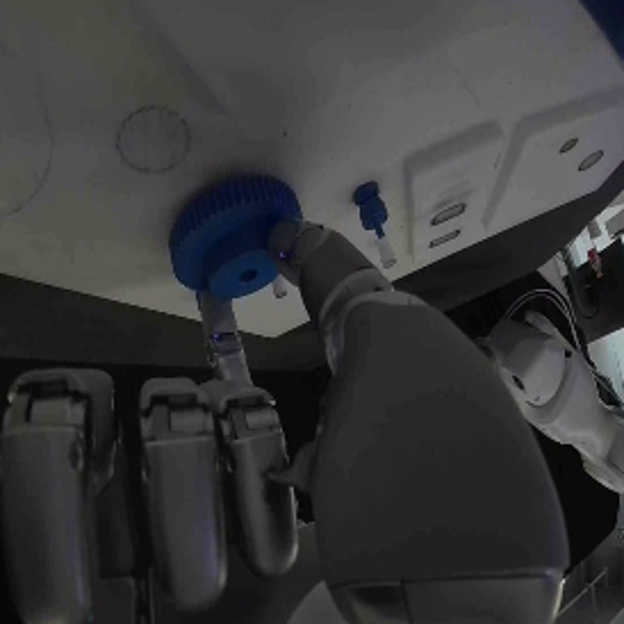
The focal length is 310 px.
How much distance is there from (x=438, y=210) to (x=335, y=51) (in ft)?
0.413

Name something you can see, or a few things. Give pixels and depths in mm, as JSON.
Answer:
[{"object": "gear", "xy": [237, 237], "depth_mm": 119}]

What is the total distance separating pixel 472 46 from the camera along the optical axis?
0.279 feet

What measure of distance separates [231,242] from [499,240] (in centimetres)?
30.2

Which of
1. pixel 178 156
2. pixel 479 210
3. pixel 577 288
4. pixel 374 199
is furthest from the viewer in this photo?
pixel 577 288

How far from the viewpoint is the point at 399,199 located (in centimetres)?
16.6

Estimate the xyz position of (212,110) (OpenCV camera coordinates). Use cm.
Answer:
(-2.9, -4.9, 8.3)

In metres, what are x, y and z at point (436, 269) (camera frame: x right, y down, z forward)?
(0.137, -0.039, 0.325)

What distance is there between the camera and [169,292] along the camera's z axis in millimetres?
164

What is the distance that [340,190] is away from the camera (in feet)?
0.469

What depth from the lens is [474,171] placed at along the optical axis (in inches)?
5.74

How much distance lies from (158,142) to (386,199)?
0.383ft

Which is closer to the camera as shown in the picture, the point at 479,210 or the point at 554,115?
the point at 554,115

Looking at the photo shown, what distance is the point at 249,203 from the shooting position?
0.112 m

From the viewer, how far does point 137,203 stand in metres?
0.100

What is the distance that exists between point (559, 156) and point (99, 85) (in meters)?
0.226

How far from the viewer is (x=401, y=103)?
0.341ft

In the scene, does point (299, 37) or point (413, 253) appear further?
point (413, 253)
